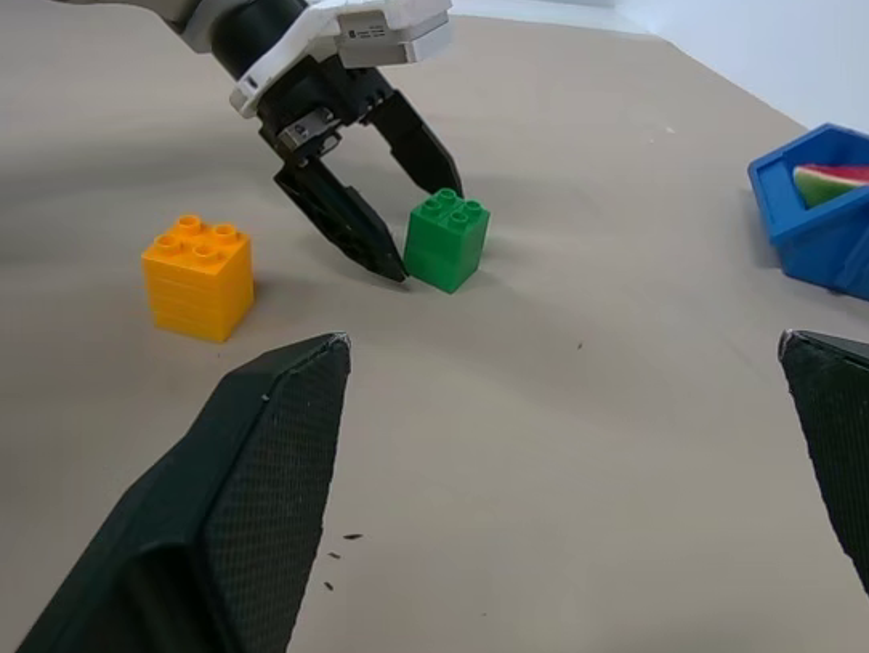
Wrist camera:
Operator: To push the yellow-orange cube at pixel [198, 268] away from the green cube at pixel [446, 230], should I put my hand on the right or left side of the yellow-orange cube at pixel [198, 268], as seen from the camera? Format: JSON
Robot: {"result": "right"}
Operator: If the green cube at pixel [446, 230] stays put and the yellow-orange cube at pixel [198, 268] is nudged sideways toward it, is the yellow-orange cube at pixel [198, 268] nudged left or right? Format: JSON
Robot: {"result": "right"}
